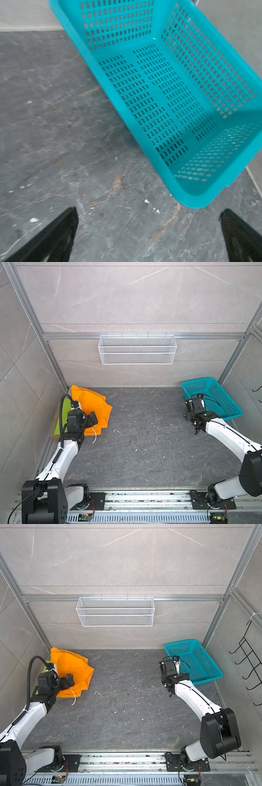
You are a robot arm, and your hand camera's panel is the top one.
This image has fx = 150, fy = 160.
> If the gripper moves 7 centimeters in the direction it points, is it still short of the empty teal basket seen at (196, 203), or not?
no
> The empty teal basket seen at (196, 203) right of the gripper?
yes
